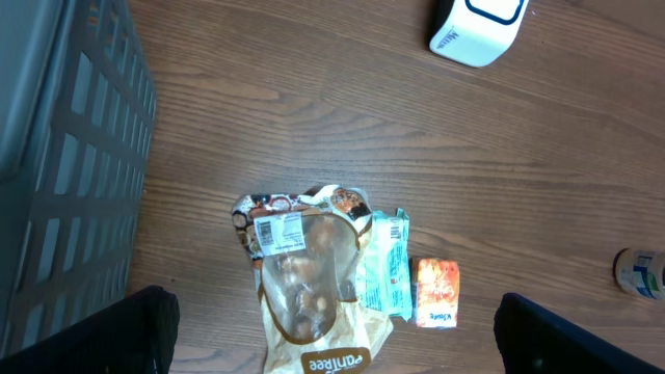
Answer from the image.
**I'm trying to figure out which is smaller in real life, the teal packet or the white barcode label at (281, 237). Which is it?**
white barcode label

**in the image, relative to the white barcode label, is the teal packet left or right?**
right

